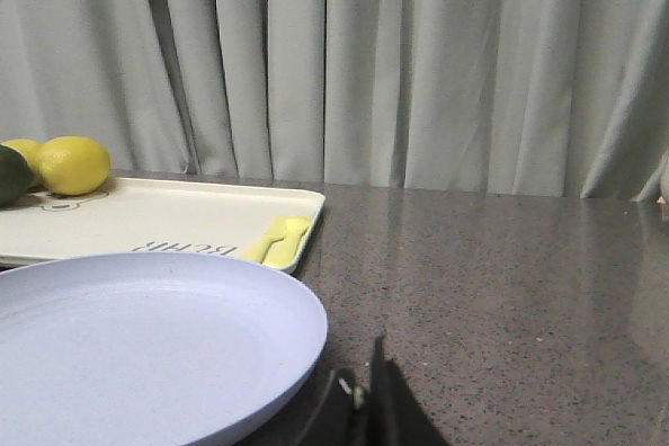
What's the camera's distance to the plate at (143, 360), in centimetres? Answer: 31.8 cm.
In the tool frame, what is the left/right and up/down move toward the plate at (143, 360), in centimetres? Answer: 12.6 cm to the left / 9.6 cm down.
